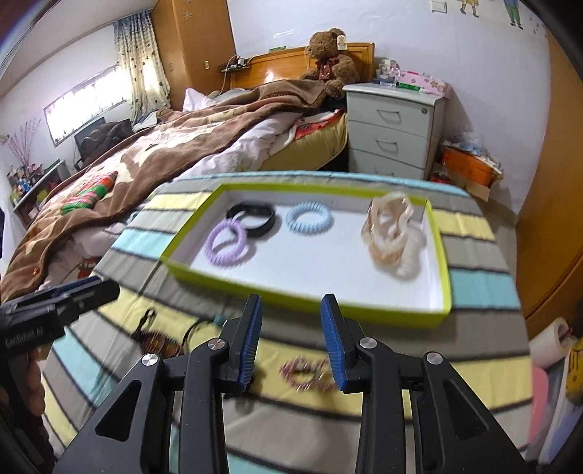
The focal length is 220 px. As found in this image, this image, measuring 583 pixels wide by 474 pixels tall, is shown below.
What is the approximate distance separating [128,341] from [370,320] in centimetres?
23.9

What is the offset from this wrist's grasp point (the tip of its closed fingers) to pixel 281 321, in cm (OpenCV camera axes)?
(-0.8, 2.8, 5.5)

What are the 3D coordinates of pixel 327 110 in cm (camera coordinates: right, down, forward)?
(18.4, -65.3, 94.2)

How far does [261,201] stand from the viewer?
0.304 m

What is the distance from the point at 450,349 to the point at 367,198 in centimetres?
19.0

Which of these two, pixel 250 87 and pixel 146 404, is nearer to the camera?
pixel 146 404

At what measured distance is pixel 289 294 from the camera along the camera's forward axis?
0.164m

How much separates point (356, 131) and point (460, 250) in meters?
0.855

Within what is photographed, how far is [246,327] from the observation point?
86mm

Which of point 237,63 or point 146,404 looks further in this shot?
point 237,63

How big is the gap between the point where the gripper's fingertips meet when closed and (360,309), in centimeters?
5.7

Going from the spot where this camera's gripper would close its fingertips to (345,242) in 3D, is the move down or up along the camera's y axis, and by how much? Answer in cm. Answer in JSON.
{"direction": "up", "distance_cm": 3.9}

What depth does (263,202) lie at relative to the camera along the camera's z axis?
0.276 metres

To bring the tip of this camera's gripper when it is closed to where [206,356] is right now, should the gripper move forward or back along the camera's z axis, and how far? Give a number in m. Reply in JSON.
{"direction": "back", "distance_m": 0.061}

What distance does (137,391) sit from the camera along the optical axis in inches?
1.97

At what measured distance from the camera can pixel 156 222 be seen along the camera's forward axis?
0.318m

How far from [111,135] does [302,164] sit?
214.0 cm

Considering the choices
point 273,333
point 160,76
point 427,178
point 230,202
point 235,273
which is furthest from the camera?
point 160,76

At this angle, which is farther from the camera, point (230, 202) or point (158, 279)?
point (230, 202)

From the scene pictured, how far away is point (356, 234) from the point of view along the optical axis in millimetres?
243

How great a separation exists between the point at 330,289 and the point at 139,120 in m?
2.724

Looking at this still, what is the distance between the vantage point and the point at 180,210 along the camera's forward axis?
13.07 inches

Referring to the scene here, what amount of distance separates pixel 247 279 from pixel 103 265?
25.7 centimetres

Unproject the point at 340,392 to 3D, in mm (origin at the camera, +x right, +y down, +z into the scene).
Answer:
(37, 107, 135)

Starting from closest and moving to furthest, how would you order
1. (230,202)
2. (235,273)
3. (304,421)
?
(304,421) < (235,273) < (230,202)

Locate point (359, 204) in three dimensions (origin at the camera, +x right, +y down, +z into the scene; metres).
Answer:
(0.085, -0.049, 0.262)

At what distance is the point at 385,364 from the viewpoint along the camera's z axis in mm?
63
